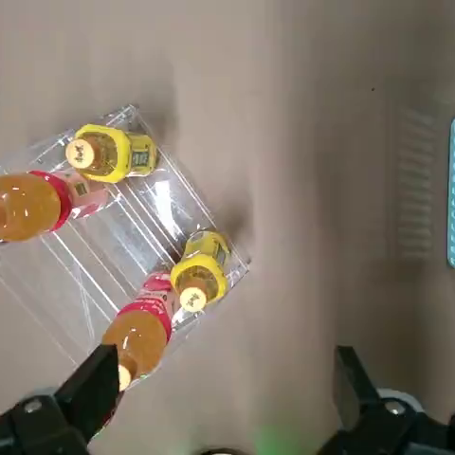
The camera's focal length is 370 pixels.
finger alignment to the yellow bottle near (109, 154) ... Left: 5.6 in / up: 4.0 in
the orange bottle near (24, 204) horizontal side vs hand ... Left
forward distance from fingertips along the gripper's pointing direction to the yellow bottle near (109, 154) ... 9.6 in
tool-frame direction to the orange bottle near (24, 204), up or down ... Up
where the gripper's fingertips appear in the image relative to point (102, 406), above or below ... Above
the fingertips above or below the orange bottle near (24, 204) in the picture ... Below
